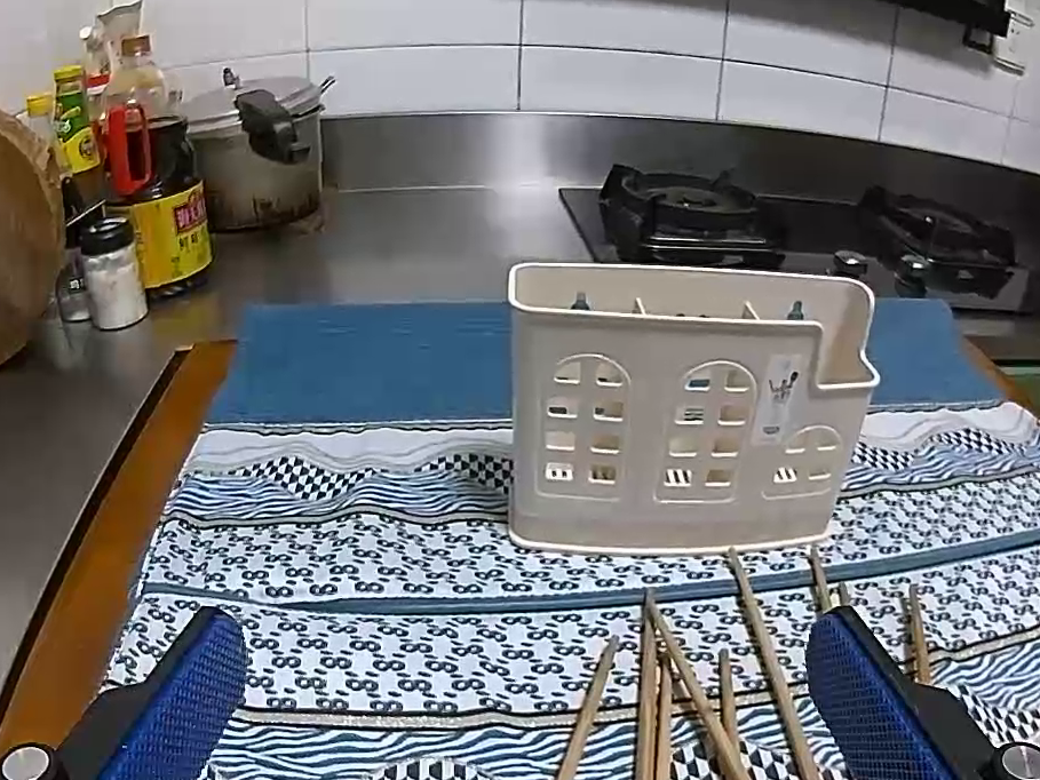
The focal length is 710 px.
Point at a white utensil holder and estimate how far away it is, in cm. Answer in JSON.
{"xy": [689, 412], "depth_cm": 33.6}
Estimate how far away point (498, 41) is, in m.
0.972
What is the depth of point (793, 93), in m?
1.052
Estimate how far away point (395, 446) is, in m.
0.464
